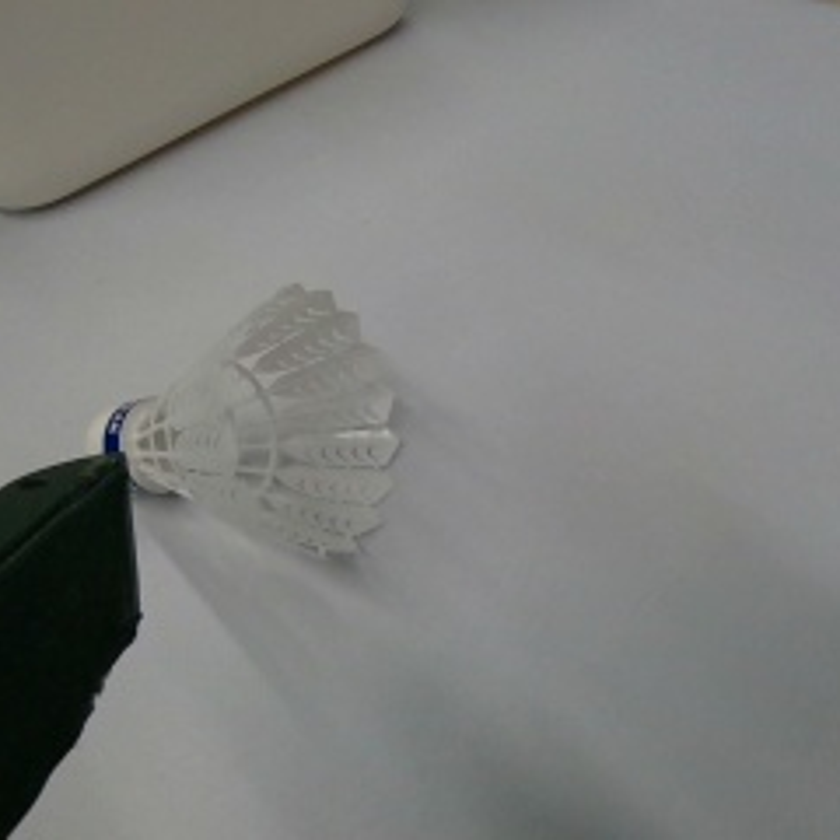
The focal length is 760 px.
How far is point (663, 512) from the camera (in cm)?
17.9
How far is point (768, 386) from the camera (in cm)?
19.7
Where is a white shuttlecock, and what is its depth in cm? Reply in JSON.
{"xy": [264, 439], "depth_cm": 16.5}
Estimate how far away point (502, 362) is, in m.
0.220
